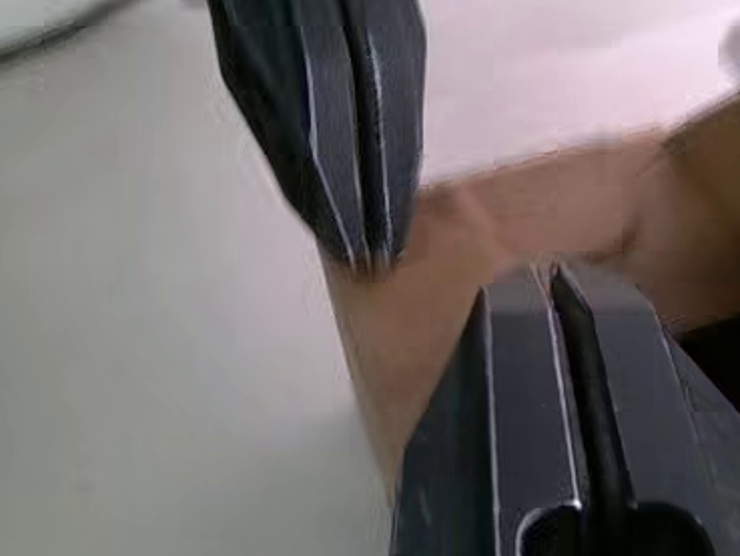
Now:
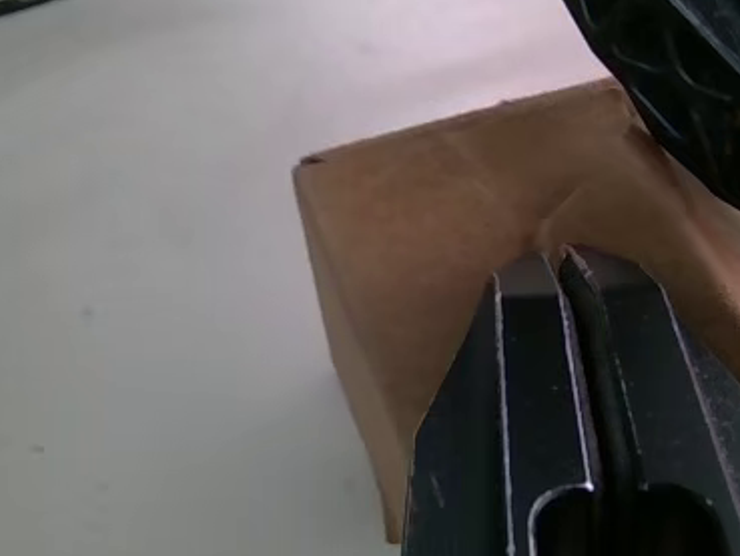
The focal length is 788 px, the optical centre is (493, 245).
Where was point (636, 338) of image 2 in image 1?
on the gripper
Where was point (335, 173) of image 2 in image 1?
hidden
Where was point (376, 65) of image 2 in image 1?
hidden
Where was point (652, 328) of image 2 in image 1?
on the gripper
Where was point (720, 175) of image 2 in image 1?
moved
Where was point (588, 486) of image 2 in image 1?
on the gripper
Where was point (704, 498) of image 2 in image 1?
on the gripper
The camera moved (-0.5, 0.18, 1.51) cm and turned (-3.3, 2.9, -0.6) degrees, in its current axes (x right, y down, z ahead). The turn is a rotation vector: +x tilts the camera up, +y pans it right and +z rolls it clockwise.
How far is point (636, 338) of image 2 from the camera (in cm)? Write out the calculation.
Match in image 1: it moves with the camera, so can't triangulate
Estimated depth ~ 8.0 cm
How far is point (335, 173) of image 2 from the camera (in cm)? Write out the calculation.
Match in image 1: hidden, so can't triangulate
Estimated depth ~ 12.1 cm
